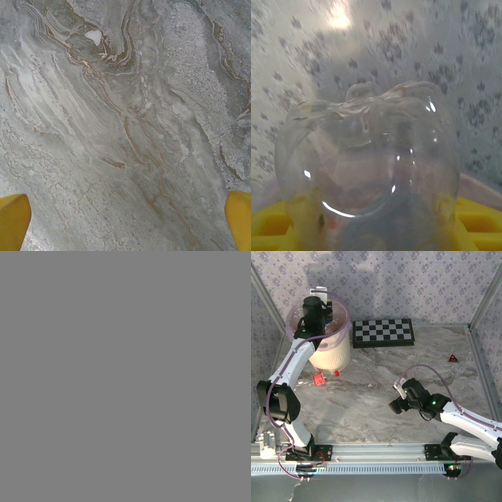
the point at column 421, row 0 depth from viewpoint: 25 centimetres
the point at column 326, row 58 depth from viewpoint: 30 centimetres
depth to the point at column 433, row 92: 32 centimetres
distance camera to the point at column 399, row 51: 29 centimetres
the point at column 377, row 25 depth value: 27 centimetres
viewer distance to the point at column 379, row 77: 31 centimetres
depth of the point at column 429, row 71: 30 centimetres
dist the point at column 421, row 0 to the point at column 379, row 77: 11 centimetres
